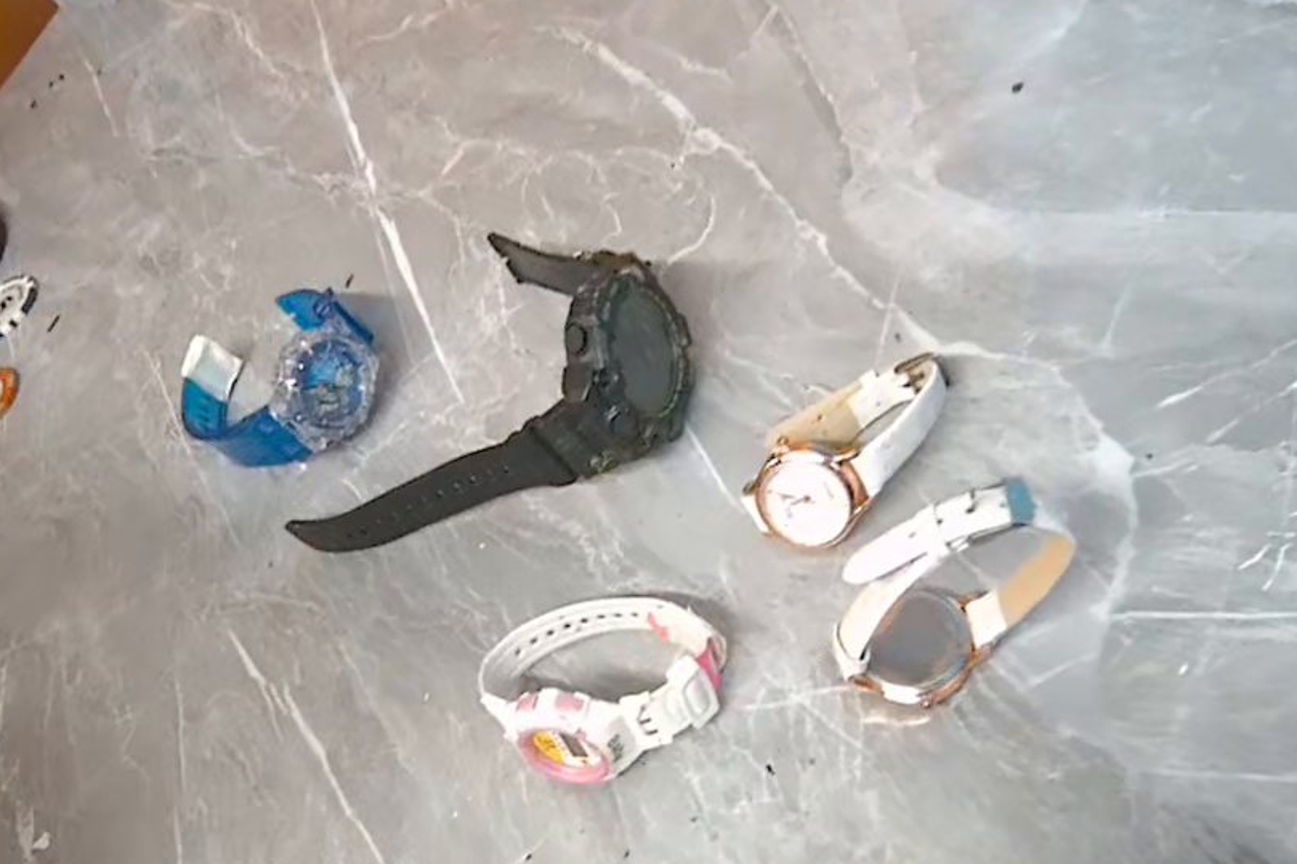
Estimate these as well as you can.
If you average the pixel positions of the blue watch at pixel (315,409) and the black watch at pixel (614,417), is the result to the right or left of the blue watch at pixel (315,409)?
Right
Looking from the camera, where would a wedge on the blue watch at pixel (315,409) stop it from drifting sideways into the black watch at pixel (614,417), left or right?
Right
